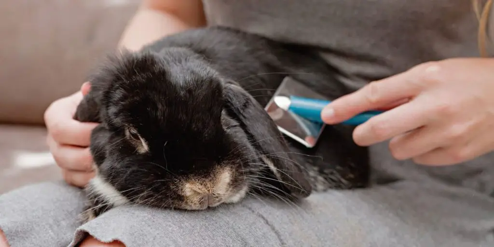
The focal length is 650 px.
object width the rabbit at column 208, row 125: 14.4 centimetres
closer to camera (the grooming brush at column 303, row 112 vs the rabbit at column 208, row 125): the rabbit
